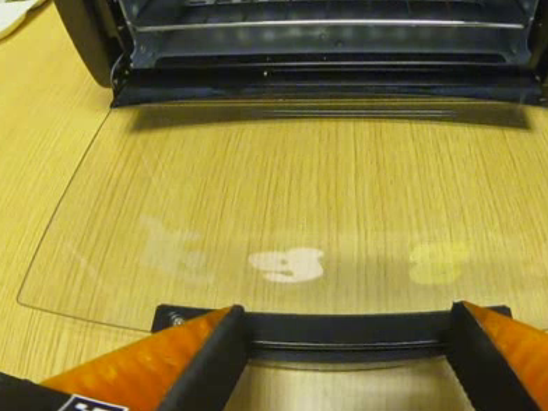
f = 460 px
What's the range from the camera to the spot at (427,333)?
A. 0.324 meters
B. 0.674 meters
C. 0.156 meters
C
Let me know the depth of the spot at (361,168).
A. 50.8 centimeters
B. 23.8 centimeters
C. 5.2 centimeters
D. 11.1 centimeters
B
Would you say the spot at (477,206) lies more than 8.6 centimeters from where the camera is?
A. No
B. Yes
B
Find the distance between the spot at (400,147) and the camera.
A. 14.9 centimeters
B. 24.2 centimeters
B
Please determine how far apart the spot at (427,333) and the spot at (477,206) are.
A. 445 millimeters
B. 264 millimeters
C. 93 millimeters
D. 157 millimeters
C
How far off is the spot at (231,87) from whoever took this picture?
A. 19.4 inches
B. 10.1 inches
B
